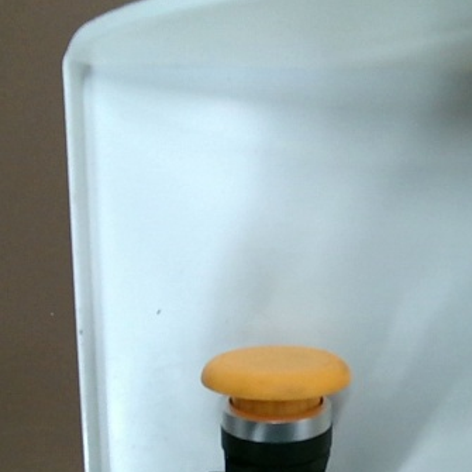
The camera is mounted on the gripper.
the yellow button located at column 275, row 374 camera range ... 0.137 meters.
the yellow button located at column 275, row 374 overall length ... 0.036 meters.
